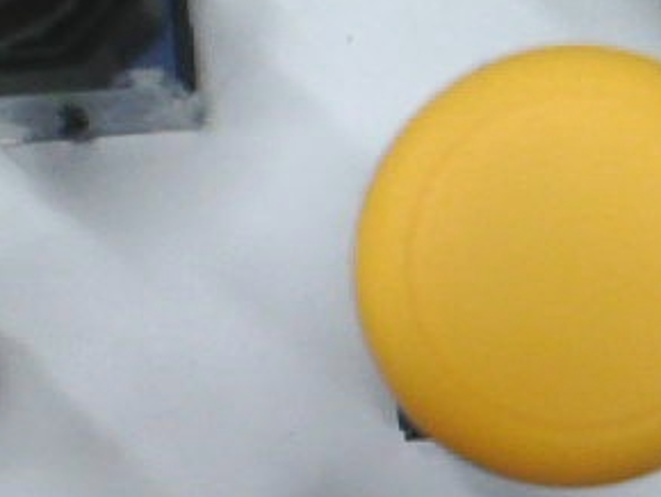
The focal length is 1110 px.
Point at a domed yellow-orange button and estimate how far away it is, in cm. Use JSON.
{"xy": [577, 226], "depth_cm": 9.5}
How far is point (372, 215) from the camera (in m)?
0.098
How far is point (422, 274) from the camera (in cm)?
9.5
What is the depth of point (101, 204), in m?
0.172
